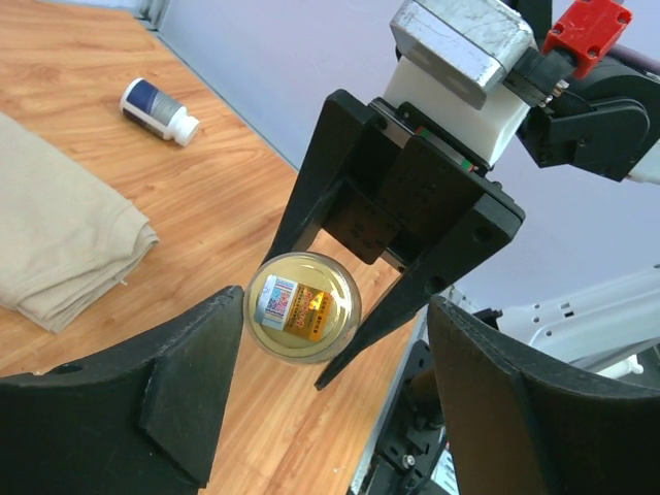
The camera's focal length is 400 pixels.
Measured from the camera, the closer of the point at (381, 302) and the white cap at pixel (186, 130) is the point at (381, 302).
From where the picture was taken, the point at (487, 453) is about 9 centimetres away.
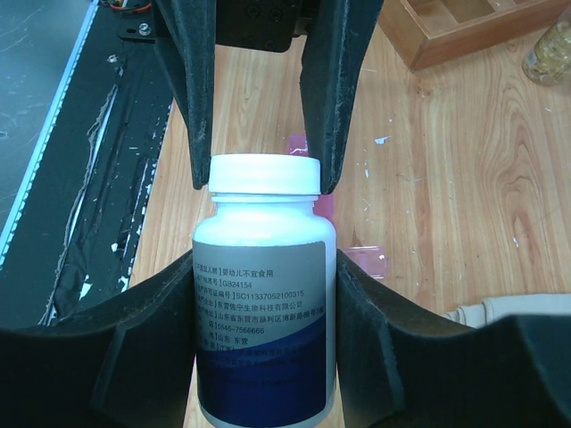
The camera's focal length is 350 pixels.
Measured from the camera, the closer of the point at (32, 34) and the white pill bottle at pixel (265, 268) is the white pill bottle at pixel (265, 268).
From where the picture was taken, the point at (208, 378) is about 11 centimetres away.
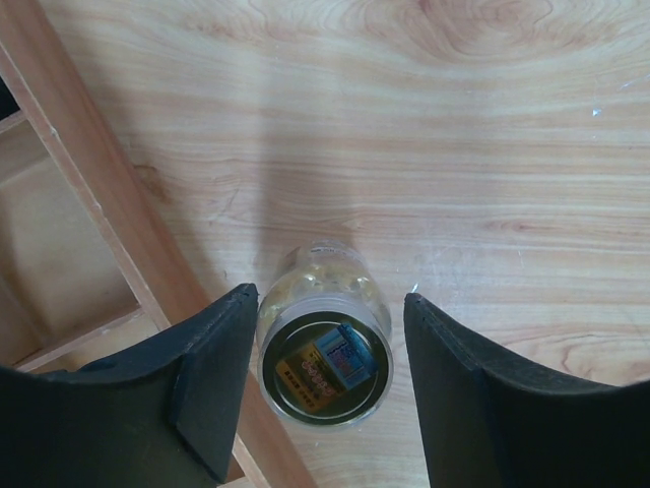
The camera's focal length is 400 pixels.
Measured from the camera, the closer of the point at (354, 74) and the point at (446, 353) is the point at (446, 353).
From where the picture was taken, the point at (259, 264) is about 21 centimetres away.
